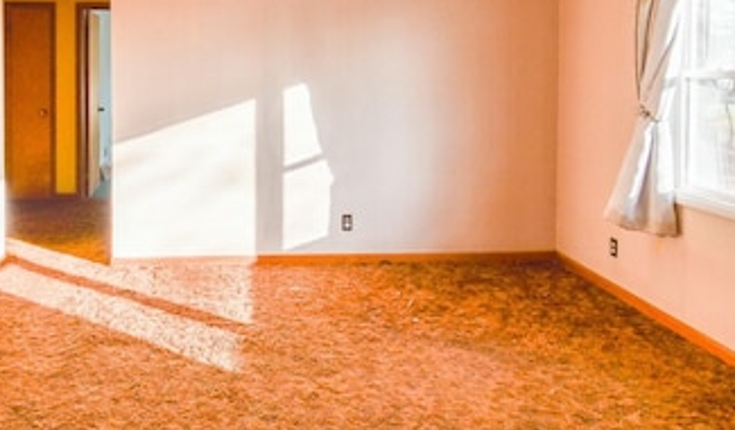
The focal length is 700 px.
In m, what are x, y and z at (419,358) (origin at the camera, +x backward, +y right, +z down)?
(-3.60, 0.23, 0.68)

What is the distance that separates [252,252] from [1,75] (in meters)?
2.19

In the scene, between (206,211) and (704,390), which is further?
(206,211)

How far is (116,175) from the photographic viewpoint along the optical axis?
4.73 meters

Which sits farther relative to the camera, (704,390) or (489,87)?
(489,87)

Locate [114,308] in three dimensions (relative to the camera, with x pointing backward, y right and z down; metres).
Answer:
(-4.02, -1.49, 0.55)

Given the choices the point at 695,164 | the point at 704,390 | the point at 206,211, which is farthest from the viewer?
the point at 206,211

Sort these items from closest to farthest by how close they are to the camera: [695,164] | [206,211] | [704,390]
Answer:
1. [704,390]
2. [695,164]
3. [206,211]

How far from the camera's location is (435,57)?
509 centimetres

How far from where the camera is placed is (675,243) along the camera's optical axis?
13.6 feet

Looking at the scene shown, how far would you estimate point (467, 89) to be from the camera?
517 cm

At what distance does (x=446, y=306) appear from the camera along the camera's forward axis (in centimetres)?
439

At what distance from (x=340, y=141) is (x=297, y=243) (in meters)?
0.79

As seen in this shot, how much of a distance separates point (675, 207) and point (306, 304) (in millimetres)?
2085

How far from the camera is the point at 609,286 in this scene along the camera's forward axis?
4.79m

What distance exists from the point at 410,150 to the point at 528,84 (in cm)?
97

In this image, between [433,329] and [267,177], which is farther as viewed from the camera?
[267,177]

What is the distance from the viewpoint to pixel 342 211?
5146 millimetres

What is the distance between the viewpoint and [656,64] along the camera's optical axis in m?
3.94

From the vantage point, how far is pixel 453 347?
377 cm

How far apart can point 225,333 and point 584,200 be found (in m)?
2.66

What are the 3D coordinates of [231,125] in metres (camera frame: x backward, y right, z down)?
(-4.87, -0.97, -0.63)

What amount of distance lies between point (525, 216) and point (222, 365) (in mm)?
2829
